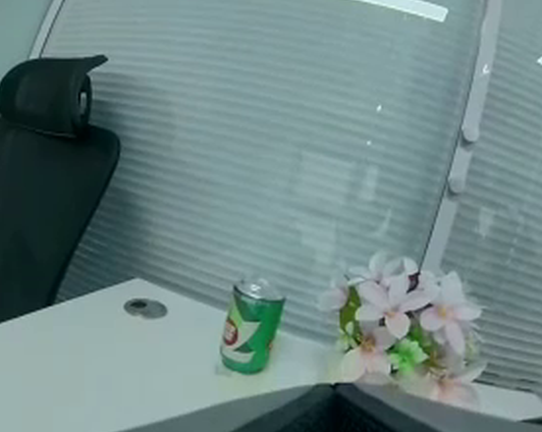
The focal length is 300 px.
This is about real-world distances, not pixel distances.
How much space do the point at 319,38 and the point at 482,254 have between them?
528 millimetres

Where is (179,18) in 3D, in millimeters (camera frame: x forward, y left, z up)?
(619, 219, 443)

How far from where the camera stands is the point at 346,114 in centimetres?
53.0

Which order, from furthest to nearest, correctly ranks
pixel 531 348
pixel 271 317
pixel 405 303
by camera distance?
pixel 531 348 → pixel 271 317 → pixel 405 303

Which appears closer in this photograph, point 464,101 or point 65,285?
point 464,101

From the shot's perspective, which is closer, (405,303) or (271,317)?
(405,303)

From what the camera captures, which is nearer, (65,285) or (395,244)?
(395,244)

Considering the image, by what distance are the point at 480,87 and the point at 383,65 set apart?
0.186 meters

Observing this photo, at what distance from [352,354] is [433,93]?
19.37 inches

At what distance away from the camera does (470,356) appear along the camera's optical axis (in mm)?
220

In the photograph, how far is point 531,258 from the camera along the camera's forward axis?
0.434 m

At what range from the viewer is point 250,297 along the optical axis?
1.106 feet

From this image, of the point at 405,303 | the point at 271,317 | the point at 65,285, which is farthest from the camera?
the point at 65,285

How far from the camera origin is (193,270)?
2.003ft

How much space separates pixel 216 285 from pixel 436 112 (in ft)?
1.792

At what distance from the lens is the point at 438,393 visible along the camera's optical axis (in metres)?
0.202

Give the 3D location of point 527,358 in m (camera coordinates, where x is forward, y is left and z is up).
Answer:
(0.428, -0.524, -0.296)

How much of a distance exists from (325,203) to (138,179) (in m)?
0.404

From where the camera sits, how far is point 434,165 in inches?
19.21

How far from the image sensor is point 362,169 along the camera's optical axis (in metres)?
0.523

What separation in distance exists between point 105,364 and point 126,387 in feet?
0.150

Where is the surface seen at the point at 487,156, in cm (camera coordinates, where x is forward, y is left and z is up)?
(45.8, -39.8, 12.2)

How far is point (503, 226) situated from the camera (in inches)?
17.71
